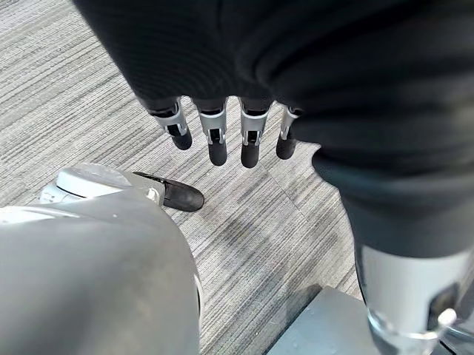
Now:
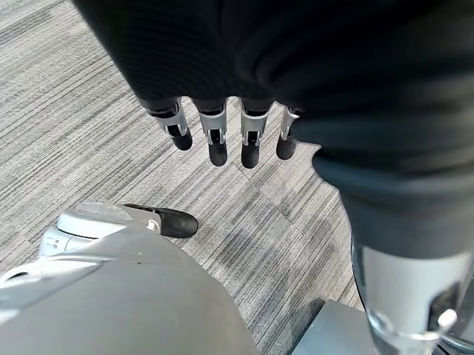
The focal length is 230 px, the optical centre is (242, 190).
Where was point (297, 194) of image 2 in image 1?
[306, 180]
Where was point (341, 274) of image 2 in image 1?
[341, 263]
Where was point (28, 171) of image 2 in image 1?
[41, 130]
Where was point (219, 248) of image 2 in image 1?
[223, 226]
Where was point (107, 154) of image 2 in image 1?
[119, 121]
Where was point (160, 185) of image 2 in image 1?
[169, 157]
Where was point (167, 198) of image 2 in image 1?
[175, 171]
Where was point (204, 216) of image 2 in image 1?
[211, 192]
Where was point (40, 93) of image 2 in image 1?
[57, 52]
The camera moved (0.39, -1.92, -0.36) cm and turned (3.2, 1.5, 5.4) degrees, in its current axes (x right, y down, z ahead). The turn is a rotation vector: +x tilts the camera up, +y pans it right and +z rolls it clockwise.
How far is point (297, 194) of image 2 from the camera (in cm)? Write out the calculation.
Same point in image 1: (306, 180)
Lens distortion: small
Without the rotation = (306, 180) rotated by (-3.2, -1.5, -5.4) degrees = (299, 187)
Shift in y = 187 - 194 = -7 px, too small to triangulate
Depth by eye: about 63.0 cm
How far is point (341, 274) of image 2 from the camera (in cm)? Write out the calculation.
Same point in image 1: (341, 263)
Lens distortion: small
Without the rotation = (341, 263) rotated by (-3.2, -1.5, -5.4) degrees = (343, 267)
Shift in y = 267 - 274 = -7 px, too small to triangulate
Depth by eye: about 63.1 cm
